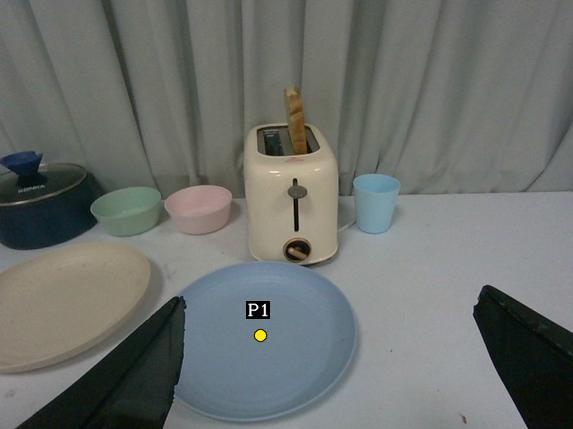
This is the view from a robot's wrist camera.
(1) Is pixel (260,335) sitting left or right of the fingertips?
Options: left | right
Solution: left
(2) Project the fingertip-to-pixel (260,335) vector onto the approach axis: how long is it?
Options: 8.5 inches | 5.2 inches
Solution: 8.5 inches
